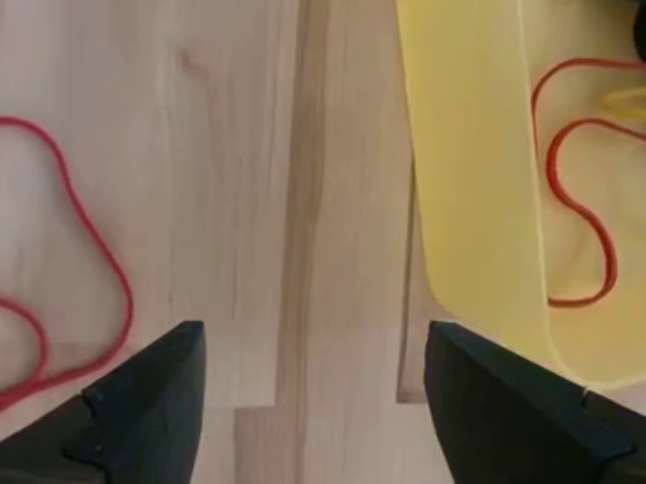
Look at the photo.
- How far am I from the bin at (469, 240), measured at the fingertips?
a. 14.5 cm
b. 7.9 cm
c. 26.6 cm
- b
